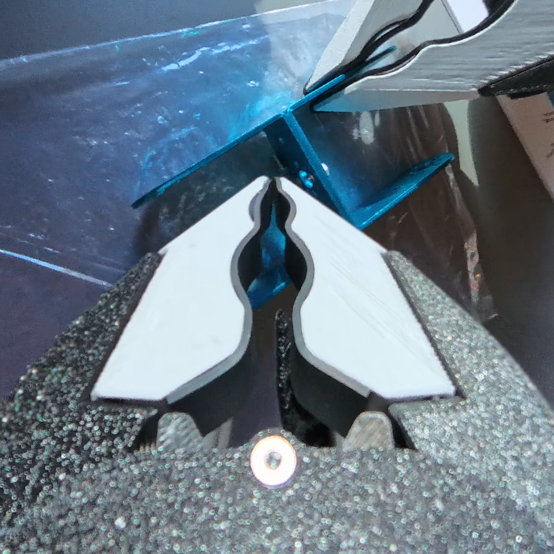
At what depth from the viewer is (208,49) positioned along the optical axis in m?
0.145

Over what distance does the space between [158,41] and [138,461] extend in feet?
0.485

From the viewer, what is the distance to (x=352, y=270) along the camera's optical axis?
0.090 m

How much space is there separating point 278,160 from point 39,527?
0.140m

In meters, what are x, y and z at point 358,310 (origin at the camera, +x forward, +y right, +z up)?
(0.081, 0.017, -0.006)

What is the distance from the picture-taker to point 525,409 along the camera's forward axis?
0.215 ft

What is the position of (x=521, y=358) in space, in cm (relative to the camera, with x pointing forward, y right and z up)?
(21.9, 13.5, -4.2)

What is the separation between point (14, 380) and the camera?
143 millimetres

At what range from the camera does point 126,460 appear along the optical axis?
0.186 ft

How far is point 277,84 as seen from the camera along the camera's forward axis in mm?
156

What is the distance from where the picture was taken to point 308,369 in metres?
0.074

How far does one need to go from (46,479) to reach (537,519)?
66mm

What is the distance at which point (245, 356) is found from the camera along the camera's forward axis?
0.074m

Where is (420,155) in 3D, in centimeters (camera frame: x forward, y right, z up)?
(18.3, 7.2, 6.3)

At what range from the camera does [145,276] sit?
8.9cm
